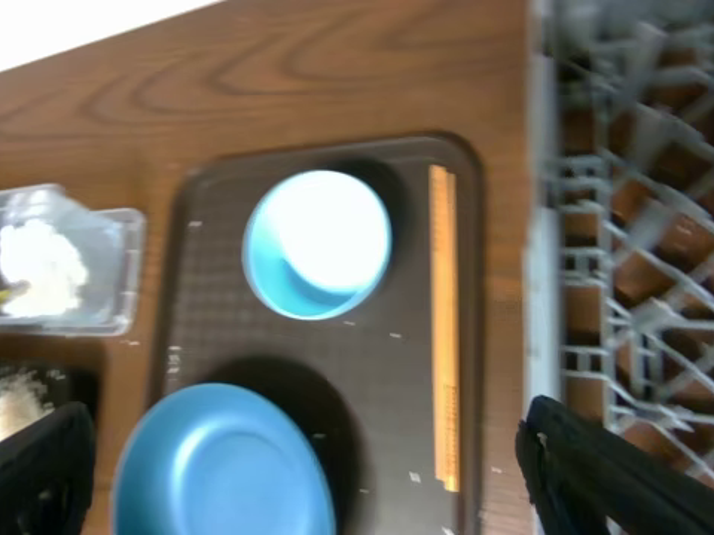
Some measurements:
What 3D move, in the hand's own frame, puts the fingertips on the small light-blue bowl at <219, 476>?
Left: 0.072 m / down: 0.274 m / forward: 0.236 m.

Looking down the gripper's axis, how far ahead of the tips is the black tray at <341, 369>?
Approx. 0.255 m.

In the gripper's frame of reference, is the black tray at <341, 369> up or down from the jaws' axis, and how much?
Down: 0.172 m.

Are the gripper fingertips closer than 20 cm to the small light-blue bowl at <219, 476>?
No.

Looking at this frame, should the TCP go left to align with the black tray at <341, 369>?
No.

